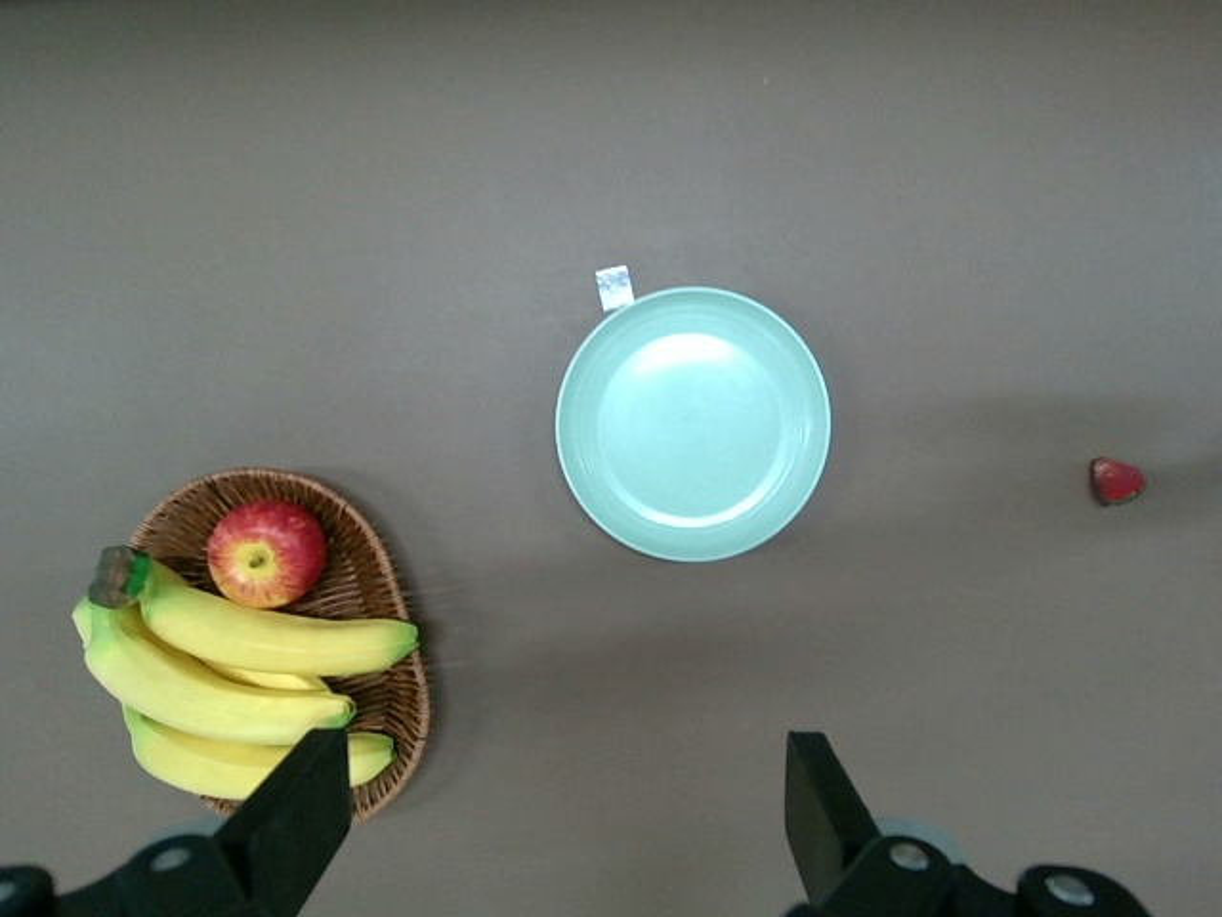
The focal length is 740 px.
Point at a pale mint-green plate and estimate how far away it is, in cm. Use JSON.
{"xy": [694, 411], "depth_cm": 54.8}
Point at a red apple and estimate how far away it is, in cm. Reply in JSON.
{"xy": [264, 545], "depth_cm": 49.0}
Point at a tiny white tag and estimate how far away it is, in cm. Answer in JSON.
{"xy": [613, 277], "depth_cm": 54.5}
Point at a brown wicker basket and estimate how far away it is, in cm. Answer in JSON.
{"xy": [358, 587], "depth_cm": 55.0}
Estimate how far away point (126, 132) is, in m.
0.534
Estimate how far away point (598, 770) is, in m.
0.572
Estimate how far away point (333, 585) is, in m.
0.550
